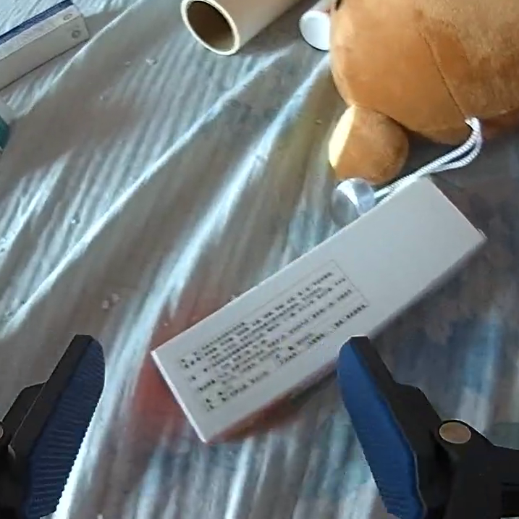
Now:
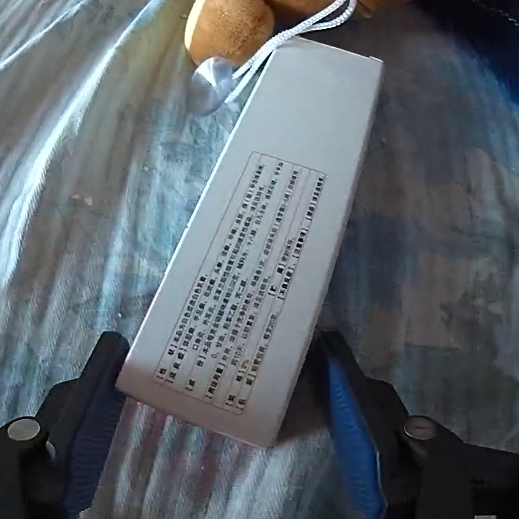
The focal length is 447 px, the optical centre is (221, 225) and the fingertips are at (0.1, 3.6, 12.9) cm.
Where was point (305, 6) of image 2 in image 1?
[436, 136]
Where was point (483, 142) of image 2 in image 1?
out of view
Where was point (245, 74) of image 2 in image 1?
[384, 197]
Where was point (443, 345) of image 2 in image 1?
out of view
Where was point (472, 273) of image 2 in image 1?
out of view
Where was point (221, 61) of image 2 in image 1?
[361, 181]
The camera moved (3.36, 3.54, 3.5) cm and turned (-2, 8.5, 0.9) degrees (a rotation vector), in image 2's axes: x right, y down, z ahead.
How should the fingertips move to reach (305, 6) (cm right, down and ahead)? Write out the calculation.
Same point in image 1: (436, 136)
Lens distortion: too large to triangulate
Estimated depth ~ 14.7 cm
Right of the camera ~ 3.1 cm
Down from the camera ~ -8.0 cm
Offset = (right, down, depth) - fingertips = (3.1, -8.0, 14.7) - (0.1, 3.6, 12.9) = (3.0, -11.6, 1.8) cm
If I closed now, would that point be between the fingertips? no
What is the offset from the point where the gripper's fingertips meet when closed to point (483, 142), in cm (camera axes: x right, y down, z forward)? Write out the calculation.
Same point in image 1: out of view, so can't triangulate
Estimated depth ~ 15.4 cm
Right of the camera ~ 10.5 cm
Down from the camera ~ -3.3 cm
Offset = (right, down, depth) - fingertips = (10.5, -3.3, 15.4) - (0.1, 3.6, 12.9) = (10.4, -6.9, 2.5) cm
If I closed now, would that point be between the fingertips? no
